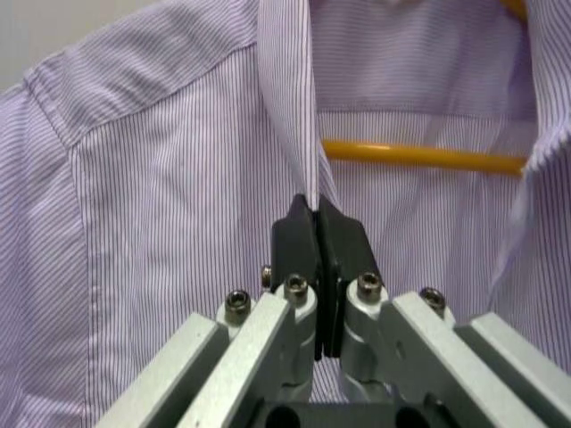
Please report the distance between the lens and the point at (326, 223). Measure in inches. A rough figure will do. Leave out the unit. Answer: 5
Find the depth of the point at (329, 212). Measure in inches. A rough figure will do. Leave out the unit. Answer: 5
